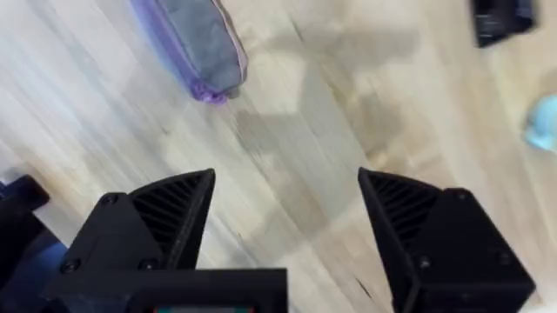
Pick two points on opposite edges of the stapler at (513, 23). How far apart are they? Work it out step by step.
Physical size: about 6.5 cm
Opposite edges: (473, 23), (537, 23)
Apparent size = 537 - 473 = 64 px
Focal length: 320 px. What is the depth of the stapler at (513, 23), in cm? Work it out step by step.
Distance from the camera = focal length * physical size / apparent size = 320 * 6.5 / 64 = 32.5 cm
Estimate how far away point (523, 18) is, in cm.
31.1
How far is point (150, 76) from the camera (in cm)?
39.2
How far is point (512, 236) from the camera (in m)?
0.479
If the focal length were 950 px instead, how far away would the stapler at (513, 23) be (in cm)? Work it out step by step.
Distance from the camera = focal length * physical size / apparent size = 950 * 6.5 / 64 = 96.5 cm
